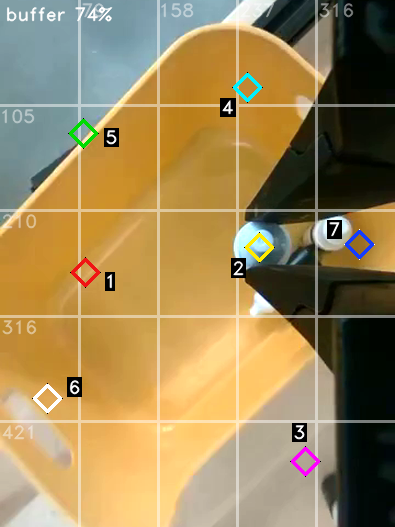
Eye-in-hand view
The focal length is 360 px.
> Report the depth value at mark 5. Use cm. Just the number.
110.5
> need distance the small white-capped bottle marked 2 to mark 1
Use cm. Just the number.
14.8
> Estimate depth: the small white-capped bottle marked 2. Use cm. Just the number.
10.4
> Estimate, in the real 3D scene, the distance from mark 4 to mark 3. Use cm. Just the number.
21.8
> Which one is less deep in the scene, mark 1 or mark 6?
mark 6
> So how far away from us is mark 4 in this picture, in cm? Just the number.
18.7
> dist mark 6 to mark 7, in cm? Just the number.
19.7
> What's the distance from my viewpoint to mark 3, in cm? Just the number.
21.3
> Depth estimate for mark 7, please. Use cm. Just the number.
20.7
